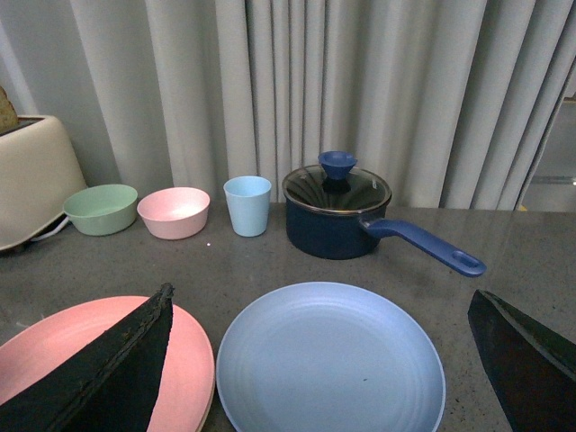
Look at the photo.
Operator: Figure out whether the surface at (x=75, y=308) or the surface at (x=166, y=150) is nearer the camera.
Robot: The surface at (x=75, y=308)
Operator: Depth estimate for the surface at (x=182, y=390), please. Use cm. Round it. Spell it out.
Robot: Thirty-four centimetres
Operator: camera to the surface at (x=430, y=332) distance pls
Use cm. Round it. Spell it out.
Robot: Forty-three centimetres
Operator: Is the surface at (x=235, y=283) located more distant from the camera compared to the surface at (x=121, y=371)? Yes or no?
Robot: Yes
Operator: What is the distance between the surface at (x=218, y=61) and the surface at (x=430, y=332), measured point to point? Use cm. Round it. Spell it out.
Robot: Fifty-one centimetres
